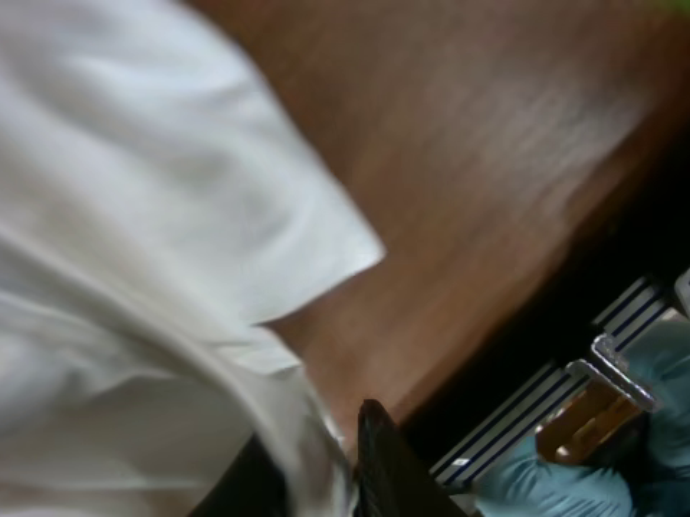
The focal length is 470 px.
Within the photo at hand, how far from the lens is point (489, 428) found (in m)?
0.20

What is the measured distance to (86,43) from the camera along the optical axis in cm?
6.7

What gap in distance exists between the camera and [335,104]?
94mm

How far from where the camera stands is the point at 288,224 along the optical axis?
0.10 meters

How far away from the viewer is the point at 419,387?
7.40 inches

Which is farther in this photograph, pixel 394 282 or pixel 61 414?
pixel 394 282

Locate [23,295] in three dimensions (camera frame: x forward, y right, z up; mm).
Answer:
(86, -61, -7)

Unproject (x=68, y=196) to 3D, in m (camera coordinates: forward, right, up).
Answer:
(0.079, -0.048, 0.011)

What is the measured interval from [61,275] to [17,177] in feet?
0.07

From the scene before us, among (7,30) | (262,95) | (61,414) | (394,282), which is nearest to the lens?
(7,30)

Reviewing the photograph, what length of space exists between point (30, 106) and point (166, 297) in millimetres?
45

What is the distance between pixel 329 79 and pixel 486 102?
0.04 meters

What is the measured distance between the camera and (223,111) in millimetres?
82

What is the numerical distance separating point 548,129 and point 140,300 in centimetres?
11.2

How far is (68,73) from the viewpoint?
69mm

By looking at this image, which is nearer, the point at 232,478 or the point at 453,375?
the point at 232,478

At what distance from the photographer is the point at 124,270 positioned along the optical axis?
3.60 inches

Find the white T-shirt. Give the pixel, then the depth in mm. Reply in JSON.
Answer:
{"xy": [59, 244], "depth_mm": 82}
